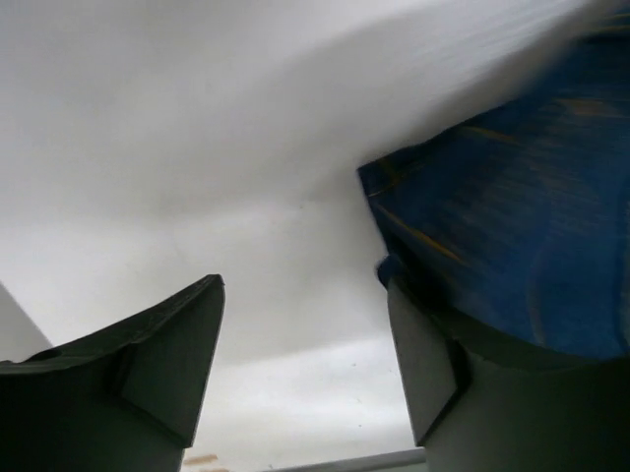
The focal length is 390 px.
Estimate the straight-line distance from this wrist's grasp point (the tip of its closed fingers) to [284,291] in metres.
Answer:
0.086

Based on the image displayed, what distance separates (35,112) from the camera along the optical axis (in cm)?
19.5

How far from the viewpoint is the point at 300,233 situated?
216 millimetres

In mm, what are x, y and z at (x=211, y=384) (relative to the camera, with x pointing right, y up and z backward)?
(-76, -102, -273)

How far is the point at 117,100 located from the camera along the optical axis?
0.622 ft

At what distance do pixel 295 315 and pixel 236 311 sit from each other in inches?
1.47

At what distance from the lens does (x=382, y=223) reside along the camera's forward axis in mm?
186

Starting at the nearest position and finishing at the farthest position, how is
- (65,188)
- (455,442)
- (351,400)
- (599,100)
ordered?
(455,442)
(599,100)
(65,188)
(351,400)

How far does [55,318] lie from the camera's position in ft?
0.840

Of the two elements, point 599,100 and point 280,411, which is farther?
point 280,411

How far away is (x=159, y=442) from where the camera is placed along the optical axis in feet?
0.298

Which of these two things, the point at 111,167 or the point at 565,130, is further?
the point at 111,167

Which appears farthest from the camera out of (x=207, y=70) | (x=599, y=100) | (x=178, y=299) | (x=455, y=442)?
(x=207, y=70)

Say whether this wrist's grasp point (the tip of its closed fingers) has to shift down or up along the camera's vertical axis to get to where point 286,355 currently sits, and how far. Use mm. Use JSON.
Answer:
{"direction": "down", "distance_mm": 60}

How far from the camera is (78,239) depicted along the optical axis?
0.746 ft

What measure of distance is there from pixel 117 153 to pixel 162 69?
5.2 centimetres

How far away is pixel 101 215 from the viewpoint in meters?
0.219

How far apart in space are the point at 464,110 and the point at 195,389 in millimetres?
163

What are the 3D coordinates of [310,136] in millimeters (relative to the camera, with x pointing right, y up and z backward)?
(-4, 52, -191)

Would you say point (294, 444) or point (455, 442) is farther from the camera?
point (294, 444)

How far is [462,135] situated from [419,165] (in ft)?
0.078

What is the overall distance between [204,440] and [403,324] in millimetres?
250

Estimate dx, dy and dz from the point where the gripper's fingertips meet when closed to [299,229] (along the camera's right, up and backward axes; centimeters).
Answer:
(-0.4, 2.3, -6.5)

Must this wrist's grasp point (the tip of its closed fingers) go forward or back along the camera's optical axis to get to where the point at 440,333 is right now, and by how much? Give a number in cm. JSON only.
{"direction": "back", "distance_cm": 6.2}

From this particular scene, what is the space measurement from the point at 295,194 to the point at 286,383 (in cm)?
14.0

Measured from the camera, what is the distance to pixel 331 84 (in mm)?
179

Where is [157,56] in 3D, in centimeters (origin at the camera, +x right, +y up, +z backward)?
(-7.6, 8.7, -17.9)
